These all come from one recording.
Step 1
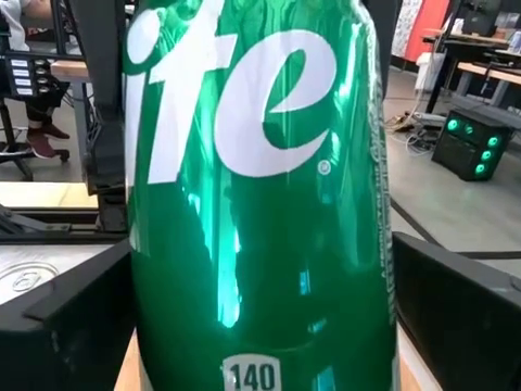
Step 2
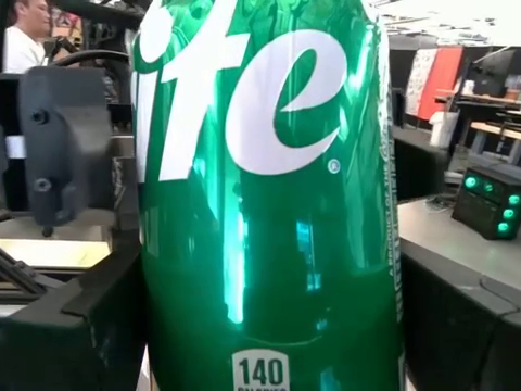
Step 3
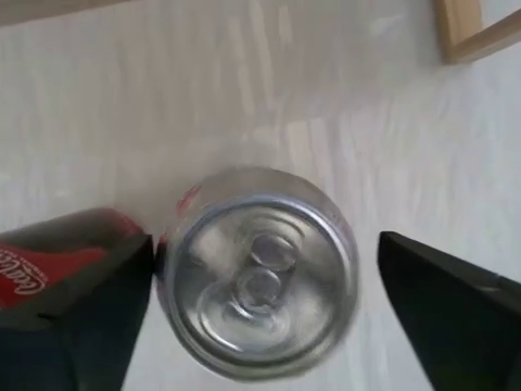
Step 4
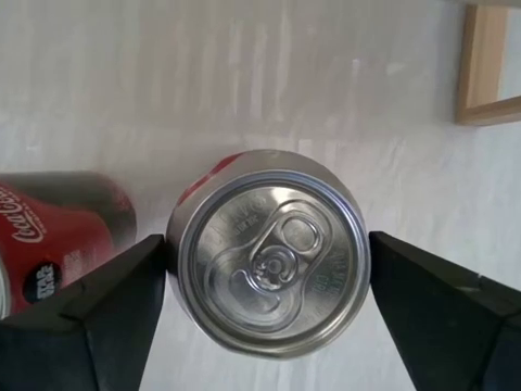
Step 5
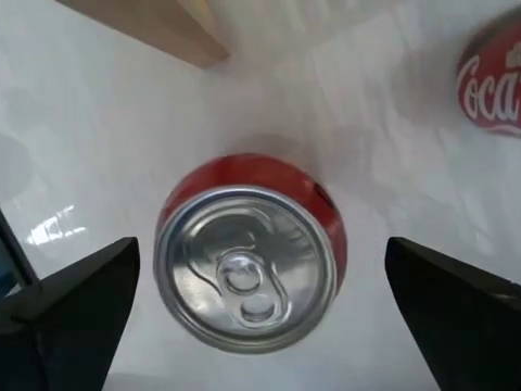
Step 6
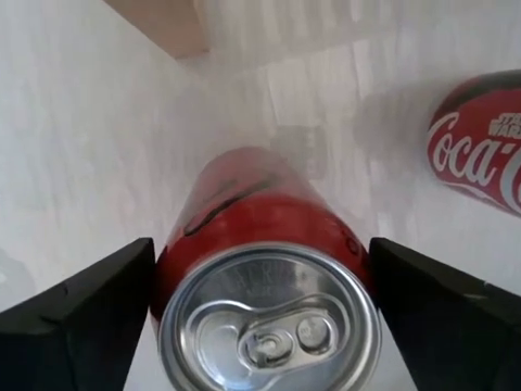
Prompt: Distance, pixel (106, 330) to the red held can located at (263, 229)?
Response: 41mm

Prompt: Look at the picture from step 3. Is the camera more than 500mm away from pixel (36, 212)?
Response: No

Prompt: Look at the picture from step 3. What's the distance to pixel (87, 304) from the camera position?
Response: 63mm

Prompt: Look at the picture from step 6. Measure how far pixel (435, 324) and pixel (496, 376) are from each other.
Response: 16mm

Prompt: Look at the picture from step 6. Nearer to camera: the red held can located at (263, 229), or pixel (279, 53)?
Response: The red held can located at (263, 229)

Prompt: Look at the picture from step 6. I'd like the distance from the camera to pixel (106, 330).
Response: 68mm

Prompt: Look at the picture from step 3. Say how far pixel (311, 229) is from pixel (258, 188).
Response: 18mm

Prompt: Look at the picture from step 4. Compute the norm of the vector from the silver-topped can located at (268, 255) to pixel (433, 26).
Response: 204mm

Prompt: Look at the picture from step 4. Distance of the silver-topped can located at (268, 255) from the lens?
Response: 97mm

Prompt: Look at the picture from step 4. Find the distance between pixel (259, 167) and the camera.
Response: 97mm

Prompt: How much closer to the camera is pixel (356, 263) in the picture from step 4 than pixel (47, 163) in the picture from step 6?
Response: 89mm

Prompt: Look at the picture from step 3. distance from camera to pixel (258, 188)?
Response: 95mm

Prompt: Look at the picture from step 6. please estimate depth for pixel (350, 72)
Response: 190mm

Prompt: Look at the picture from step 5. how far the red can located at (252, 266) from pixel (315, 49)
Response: 152mm

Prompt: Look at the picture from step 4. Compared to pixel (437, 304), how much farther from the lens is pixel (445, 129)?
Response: 150mm

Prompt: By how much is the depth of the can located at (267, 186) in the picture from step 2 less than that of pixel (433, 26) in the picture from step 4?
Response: 154mm

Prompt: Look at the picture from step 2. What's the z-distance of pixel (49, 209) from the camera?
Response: 127mm

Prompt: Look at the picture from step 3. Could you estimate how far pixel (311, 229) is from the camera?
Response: 97mm

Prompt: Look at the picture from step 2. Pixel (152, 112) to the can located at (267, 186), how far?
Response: 31mm

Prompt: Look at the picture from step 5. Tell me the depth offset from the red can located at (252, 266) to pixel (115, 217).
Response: 141mm

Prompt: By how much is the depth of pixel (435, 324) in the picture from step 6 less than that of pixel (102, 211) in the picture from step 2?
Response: 47mm

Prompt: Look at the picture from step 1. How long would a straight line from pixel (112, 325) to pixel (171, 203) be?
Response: 33mm

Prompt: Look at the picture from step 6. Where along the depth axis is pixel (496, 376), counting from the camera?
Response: 68mm

